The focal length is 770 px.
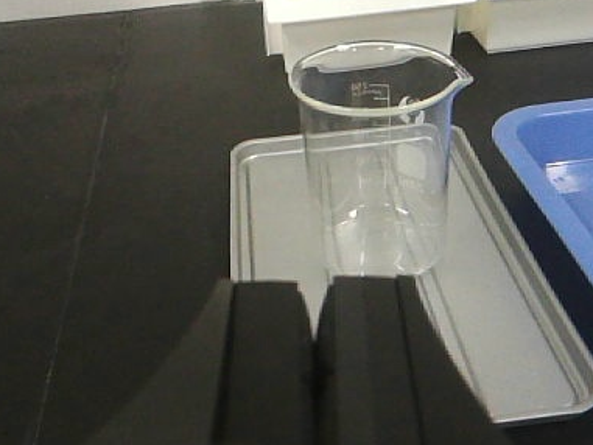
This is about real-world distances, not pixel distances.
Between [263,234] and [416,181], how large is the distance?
4.13 inches

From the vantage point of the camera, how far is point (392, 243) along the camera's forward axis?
1.179ft

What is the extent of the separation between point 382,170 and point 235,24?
396 millimetres

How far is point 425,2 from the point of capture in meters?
0.535

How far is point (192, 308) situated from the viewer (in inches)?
14.71

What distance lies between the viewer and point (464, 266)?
0.375 meters

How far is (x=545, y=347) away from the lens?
32.9 centimetres

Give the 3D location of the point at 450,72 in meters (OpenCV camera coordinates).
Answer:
(0.069, -0.067, 0.338)

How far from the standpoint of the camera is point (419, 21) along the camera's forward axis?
1.824 feet

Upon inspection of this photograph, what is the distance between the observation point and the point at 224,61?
618 mm

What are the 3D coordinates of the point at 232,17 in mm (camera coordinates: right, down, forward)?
(-60, -191, 702)

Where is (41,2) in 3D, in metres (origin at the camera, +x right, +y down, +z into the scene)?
(-0.248, -0.214, 0.735)

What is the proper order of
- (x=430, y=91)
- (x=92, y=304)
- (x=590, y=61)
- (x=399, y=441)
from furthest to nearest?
(x=590, y=61) > (x=92, y=304) > (x=430, y=91) > (x=399, y=441)

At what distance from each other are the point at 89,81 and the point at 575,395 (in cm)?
44.0

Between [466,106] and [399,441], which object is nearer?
[399,441]

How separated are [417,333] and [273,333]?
0.064 ft

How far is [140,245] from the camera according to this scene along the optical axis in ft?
1.375

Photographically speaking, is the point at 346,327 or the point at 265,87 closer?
the point at 346,327

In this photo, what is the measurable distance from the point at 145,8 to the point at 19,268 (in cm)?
40.9

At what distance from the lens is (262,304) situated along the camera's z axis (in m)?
0.114

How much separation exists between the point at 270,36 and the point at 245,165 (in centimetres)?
17.4

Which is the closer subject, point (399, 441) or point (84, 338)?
point (399, 441)

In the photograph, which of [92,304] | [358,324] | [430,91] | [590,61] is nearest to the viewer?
[358,324]
